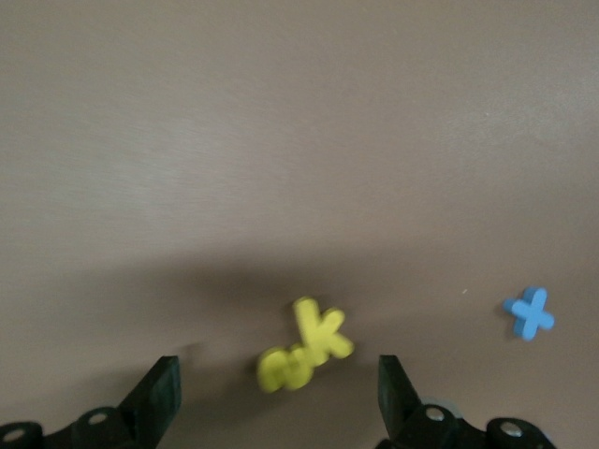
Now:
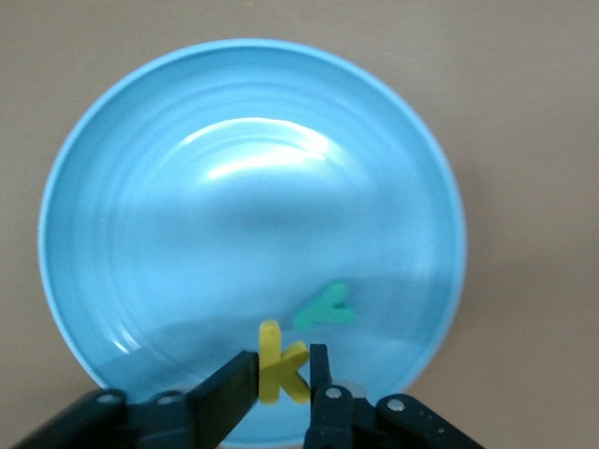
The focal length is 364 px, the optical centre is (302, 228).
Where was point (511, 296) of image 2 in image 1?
out of view
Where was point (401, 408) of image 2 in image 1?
on the gripper
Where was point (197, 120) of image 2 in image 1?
out of view
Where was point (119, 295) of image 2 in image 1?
out of view
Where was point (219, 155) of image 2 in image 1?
out of view
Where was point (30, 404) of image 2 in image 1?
out of view
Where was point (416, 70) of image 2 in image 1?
out of view
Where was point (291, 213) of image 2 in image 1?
out of view
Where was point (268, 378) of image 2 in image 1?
moved
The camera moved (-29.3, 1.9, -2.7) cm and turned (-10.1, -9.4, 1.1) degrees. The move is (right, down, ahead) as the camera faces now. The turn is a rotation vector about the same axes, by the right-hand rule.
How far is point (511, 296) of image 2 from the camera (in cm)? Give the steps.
In image 1: out of view, so can't triangulate
Depth by eye ≈ 20.8 cm
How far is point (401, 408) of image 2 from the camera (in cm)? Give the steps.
In image 1: it moves with the camera, so can't triangulate
Depth by eye ≈ 10.6 cm
